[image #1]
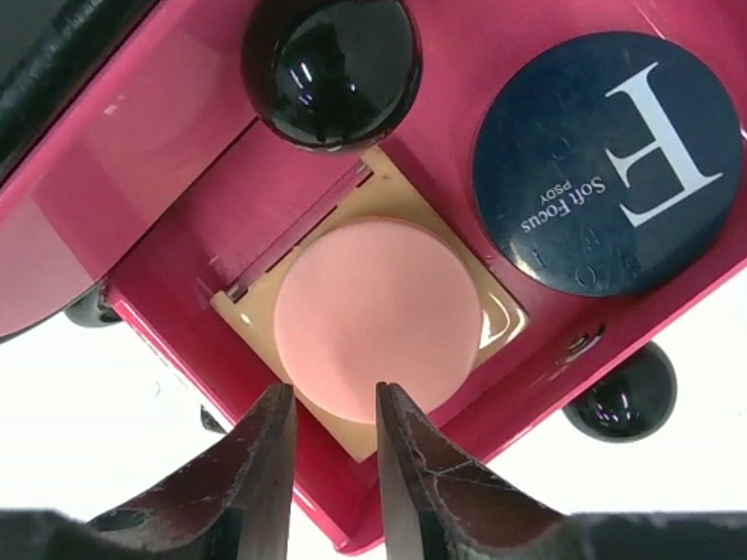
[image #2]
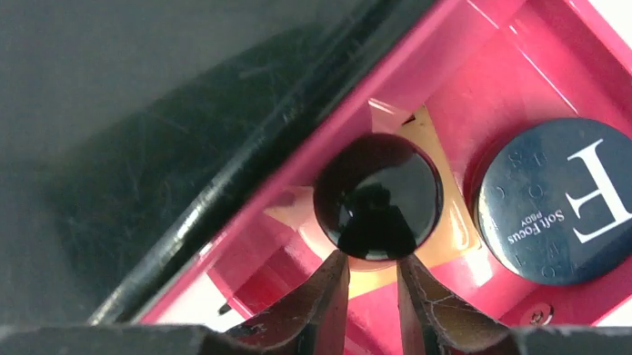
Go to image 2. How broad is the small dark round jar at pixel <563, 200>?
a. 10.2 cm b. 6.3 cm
b
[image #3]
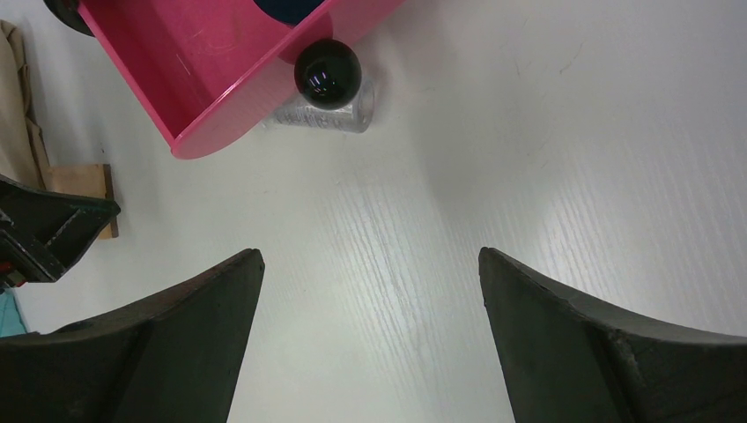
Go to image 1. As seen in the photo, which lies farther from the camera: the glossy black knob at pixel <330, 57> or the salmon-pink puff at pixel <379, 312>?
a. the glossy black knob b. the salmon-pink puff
b
